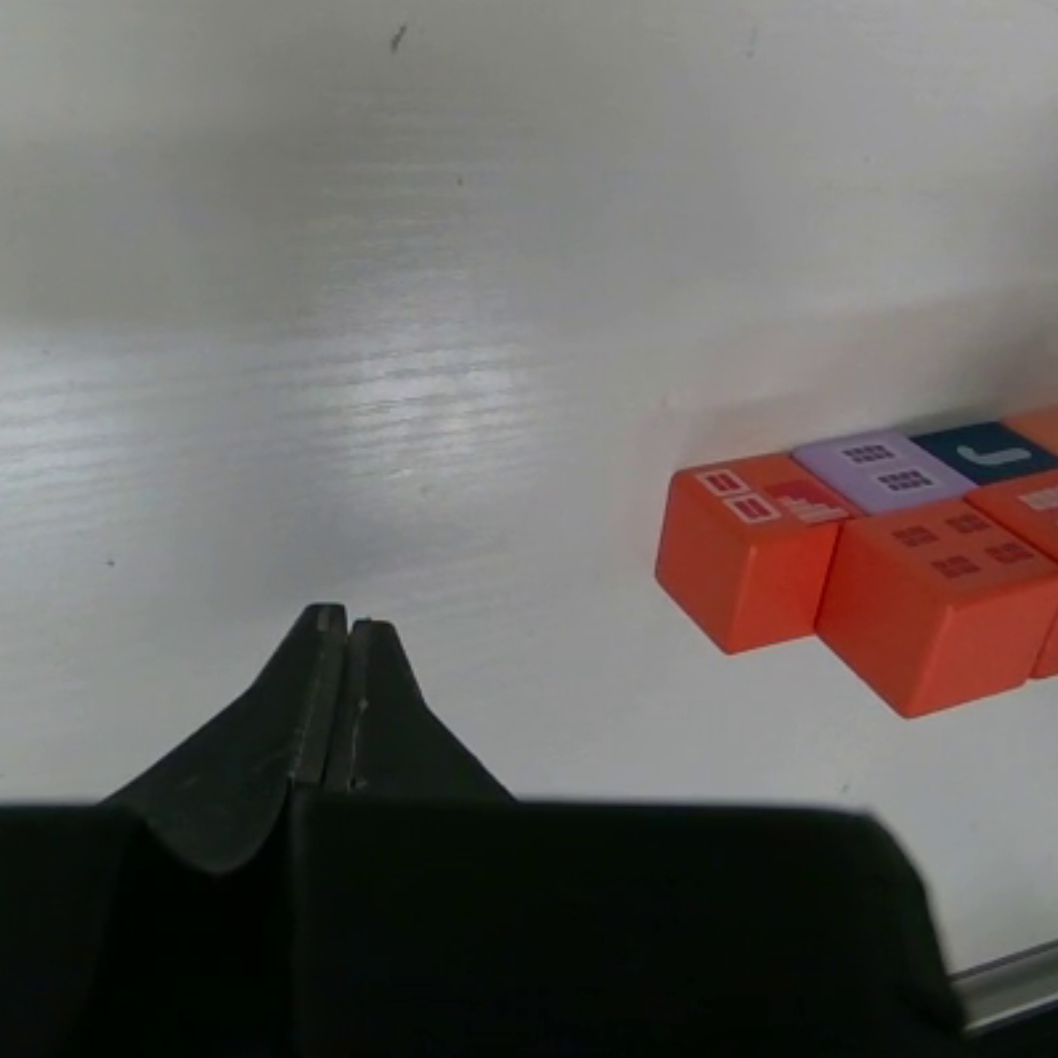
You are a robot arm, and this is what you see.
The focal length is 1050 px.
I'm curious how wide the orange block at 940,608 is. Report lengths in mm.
Approximately 43 millimetres.
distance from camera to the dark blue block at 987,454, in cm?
Approximately 23.7 centimetres.
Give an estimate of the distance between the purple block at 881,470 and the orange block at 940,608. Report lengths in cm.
Approximately 4.7 centimetres.
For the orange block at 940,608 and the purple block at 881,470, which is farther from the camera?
The purple block.
